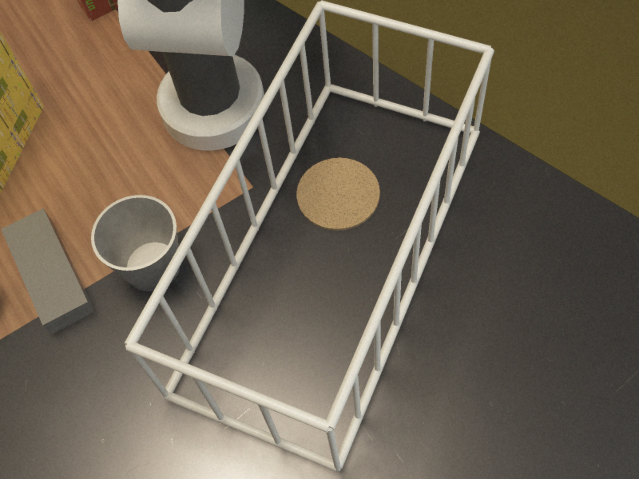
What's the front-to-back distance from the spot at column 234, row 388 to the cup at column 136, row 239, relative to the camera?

approximately 21.9 cm

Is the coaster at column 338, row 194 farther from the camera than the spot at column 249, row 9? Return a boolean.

false

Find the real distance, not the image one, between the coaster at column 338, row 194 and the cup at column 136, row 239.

approximately 22.1 cm

